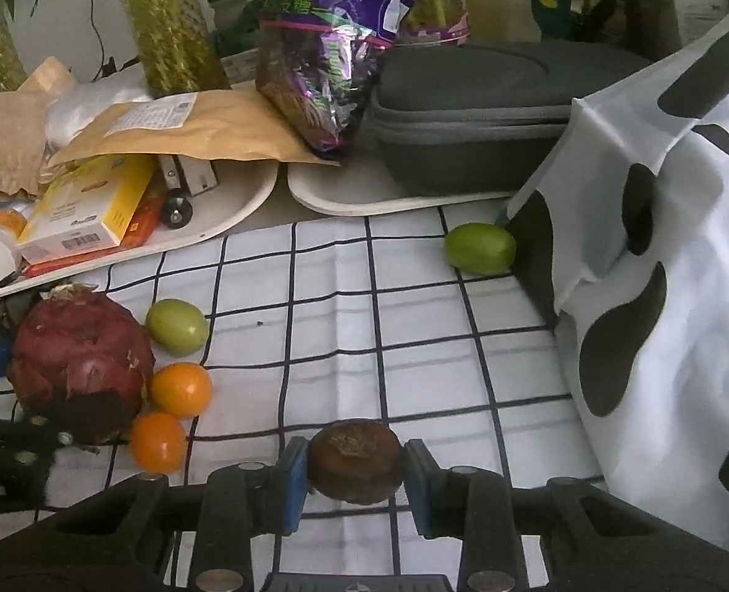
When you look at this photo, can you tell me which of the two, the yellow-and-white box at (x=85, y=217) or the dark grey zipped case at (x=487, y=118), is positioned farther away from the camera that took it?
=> The yellow-and-white box
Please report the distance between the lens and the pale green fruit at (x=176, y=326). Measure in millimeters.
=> 228 millimetres
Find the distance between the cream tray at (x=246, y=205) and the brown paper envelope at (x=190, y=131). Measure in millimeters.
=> 65 millimetres
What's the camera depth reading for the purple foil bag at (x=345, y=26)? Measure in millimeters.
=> 276 millimetres
